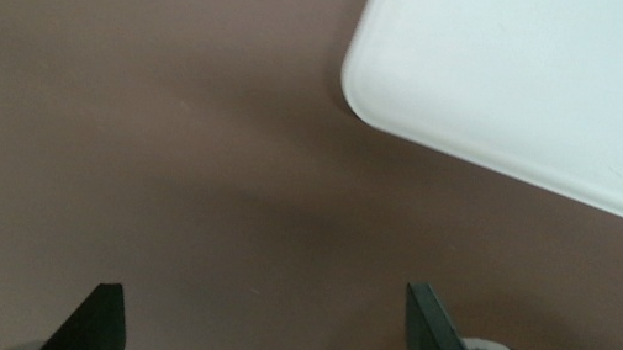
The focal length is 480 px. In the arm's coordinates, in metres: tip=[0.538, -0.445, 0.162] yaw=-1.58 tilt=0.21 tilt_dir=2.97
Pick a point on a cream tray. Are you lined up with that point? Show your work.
Cream tray: at (515, 32)
Where the gripper would land: (289, 128)
Error right in the picture ≈ 0.149 m
Error up in the picture ≈ 0.064 m
Picture right, in the arm's axes = (cos(yaw), sin(yaw)) = (cos(-1.58), sin(-1.58)) = (-0.009, -1.000)
Picture up, in the arm's axes = (-sin(yaw), cos(yaw)) = (1.000, -0.009)
Move = error right × picture right + error up × picture up = 0.149 × (-0.009, -1.000) + 0.064 × (1.000, -0.009) = (0.063, -0.150) m
New position = tip + move = (0.538, -0.445) + (0.063, -0.150) = (0.601, -0.595) m
Distance to move = √(0.063² + (-0.150)²) = 0.163 m
Lined up (within 0.02 m)? 0.163 ≥ 0.02, so no
